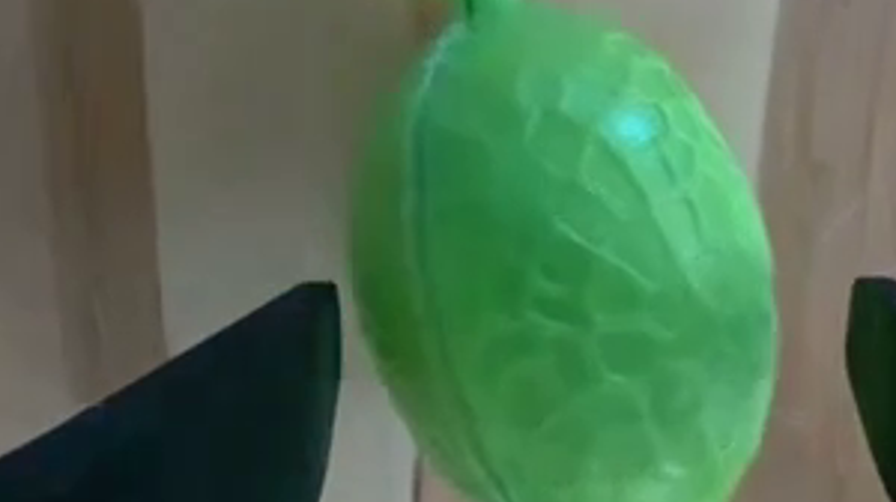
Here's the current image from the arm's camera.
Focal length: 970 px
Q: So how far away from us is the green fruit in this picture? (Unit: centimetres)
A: 9.5
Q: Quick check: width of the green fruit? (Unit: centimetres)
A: 5.8
